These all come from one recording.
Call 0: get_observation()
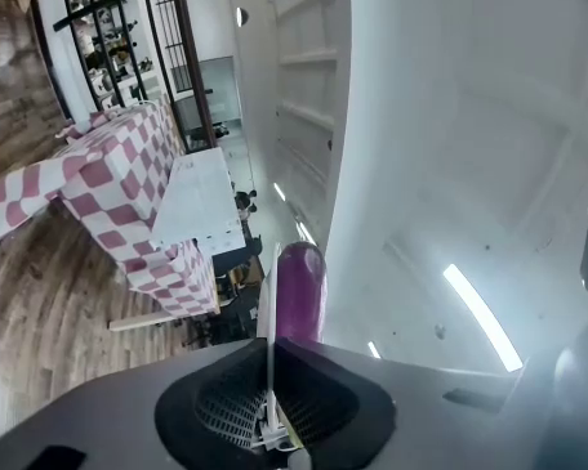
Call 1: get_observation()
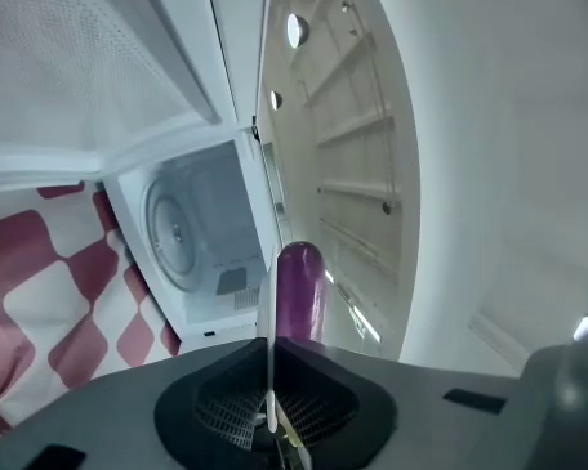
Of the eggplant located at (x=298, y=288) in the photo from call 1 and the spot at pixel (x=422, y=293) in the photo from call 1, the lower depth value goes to the eggplant located at (x=298, y=288) in the photo from call 1.
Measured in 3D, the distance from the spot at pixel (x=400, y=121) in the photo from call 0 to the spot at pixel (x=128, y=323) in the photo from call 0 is 299.2 centimeters.
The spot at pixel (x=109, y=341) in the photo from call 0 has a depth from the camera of 84.0 centimeters.
